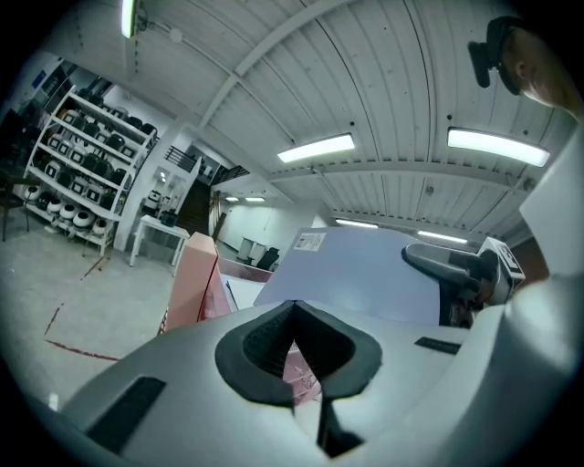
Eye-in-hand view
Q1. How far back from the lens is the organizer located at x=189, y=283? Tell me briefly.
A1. Maybe 0.20 meters.

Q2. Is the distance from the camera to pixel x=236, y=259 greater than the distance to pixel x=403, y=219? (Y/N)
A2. Y.

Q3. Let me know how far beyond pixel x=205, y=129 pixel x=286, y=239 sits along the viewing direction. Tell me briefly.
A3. Estimated 1.99 meters.

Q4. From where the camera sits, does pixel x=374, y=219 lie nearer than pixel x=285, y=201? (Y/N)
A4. Y.

